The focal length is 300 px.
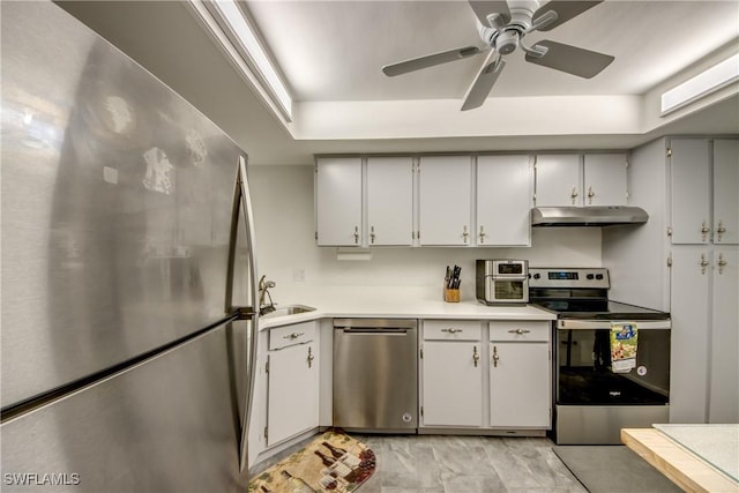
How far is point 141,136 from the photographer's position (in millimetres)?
521

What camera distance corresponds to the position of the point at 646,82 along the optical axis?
200 cm

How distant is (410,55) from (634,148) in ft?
6.83

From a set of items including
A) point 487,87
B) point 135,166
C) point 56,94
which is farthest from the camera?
point 487,87

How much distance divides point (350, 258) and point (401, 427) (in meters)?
1.47

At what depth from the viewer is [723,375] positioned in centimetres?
212

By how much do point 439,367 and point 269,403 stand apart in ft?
4.00

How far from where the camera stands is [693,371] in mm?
2139

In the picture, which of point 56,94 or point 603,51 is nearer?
point 56,94

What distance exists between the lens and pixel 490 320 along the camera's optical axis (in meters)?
2.21

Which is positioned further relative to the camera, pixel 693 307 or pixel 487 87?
pixel 693 307

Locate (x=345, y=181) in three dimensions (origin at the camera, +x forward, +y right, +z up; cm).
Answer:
(260, -21, 56)

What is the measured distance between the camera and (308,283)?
9.56 ft

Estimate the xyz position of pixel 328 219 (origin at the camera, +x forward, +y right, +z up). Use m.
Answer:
(2.60, -0.36, 0.23)

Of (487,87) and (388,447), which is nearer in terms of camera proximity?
(487,87)

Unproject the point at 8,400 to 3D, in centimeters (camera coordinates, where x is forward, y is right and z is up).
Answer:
(33, -40, -17)

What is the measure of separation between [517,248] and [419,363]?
1437 mm

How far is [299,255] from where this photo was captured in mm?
2941

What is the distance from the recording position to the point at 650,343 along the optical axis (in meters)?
2.14

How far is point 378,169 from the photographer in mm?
2586

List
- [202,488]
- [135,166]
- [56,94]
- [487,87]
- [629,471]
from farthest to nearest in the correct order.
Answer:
[629,471] → [487,87] → [202,488] → [135,166] → [56,94]

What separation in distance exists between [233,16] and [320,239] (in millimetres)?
1633

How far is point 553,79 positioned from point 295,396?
9.10 feet
